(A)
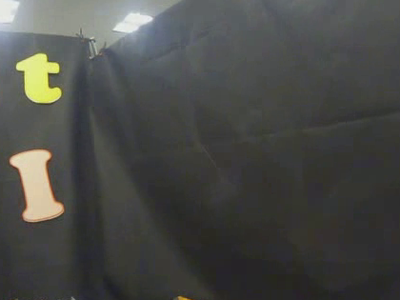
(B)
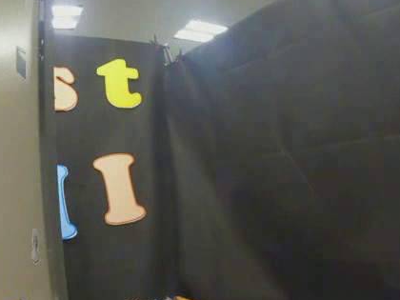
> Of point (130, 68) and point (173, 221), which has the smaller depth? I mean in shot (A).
Point (173, 221), it seems.
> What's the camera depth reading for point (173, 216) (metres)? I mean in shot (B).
Its depth is about 1.245 m.
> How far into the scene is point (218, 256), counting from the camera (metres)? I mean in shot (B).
The camera is 1.103 m from point (218, 256).
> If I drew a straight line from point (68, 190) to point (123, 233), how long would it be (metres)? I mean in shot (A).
Approximately 0.290 m.
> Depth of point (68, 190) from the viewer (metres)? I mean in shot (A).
Estimated at 1.115 m.
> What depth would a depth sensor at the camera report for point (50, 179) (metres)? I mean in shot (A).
Roughly 1.079 m from the viewpoint.
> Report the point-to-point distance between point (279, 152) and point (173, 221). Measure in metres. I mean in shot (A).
Looks like 0.436 m.
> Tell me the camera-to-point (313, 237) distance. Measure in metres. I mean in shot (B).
About 0.817 m from the camera.
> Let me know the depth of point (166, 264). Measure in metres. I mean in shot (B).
The depth is 1.172 m.
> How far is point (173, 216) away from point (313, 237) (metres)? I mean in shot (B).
I get 0.617 m.
